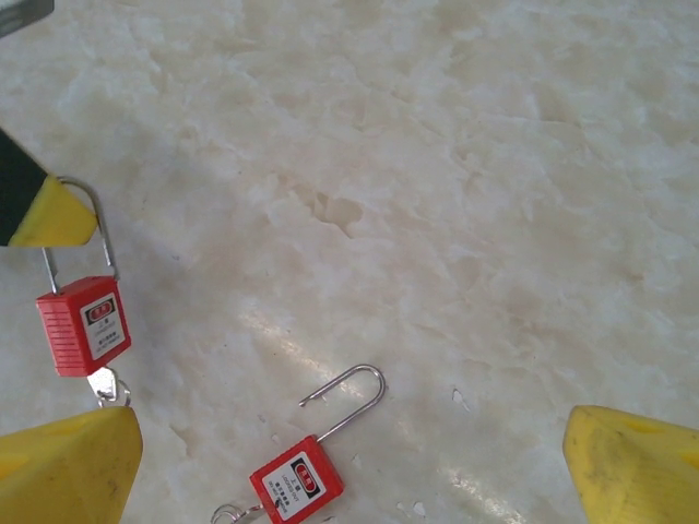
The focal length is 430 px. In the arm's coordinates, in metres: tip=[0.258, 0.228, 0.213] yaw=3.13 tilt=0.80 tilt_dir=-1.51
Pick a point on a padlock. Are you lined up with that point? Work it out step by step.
Padlock: at (81, 311)
Spot straight below the gripper: (372, 423)
Error right in the picture ≈ -0.146 m
Error up in the picture ≈ 0.054 m
Picture right, in the arm's axes = (cos(yaw), sin(yaw)) = (cos(3.13), sin(3.13)) = (-1.000, 0.012)
Picture up, in the arm's axes = (-sin(yaw), cos(yaw)) = (-0.012, -1.000)
Move = error right * picture right + error up * picture up = -0.146 * (-1.000, 0.012) + 0.054 * (-0.012, -1.000) = (0.145, -0.056) m
Target = tip + move = (0.258, 0.228) + (0.145, -0.056) = (0.403, 0.172) m
Distance to move = sqrt(0.145^2 + (-0.056)^2) = 0.155 m
Lined up (within 0.02 m)? 0.155 >= 0.02, so no
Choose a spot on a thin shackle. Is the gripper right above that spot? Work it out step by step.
Thin shackle: at (357, 368)
Spot straight below the gripper: (372, 423)
Error right in the picture ≈ -0.009 m
Error up in the picture ≈ 0.036 m
Picture right, in the arm's axes = (cos(yaw), sin(yaw)) = (cos(3.13), sin(3.13)) = (-1.000, 0.012)
Picture up, in the arm's axes = (-sin(yaw), cos(yaw)) = (-0.012, -1.000)
Move = error right * picture right + error up * picture up = -0.009 * (-1.000, 0.012) + 0.036 * (-0.012, -1.000) = (0.009, -0.036) m
Target = tip + move = (0.258, 0.228) + (0.009, -0.036) = (0.267, 0.192) m
Distance to move = sqrt(0.009^2 + (-0.036)^2) = 0.037 m
Lined up (within 0.02 m)? 0.037 >= 0.02, so no
